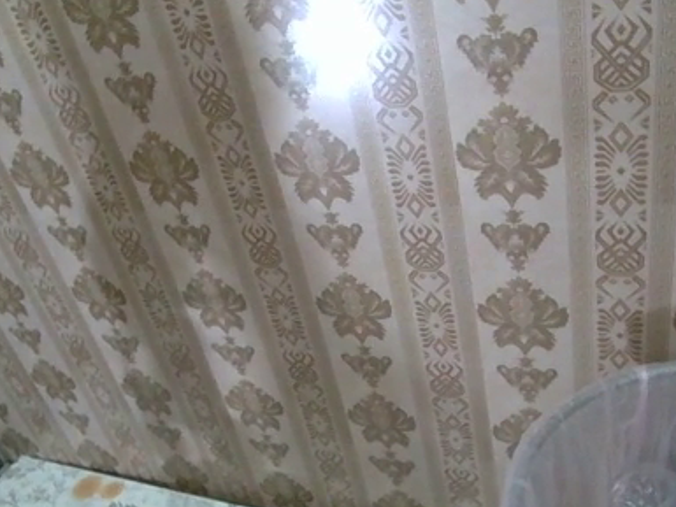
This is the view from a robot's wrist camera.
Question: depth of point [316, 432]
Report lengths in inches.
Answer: I'd say 27.5 inches.

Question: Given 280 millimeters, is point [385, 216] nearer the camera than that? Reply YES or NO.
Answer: NO

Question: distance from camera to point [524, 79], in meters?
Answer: Close to 0.428 meters.

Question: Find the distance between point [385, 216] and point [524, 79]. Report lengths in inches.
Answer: Straight line: 5.8 inches.

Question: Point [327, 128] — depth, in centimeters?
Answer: It's about 49.8 centimeters away.

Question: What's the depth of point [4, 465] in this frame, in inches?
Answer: Somewhere near 38.8 inches.

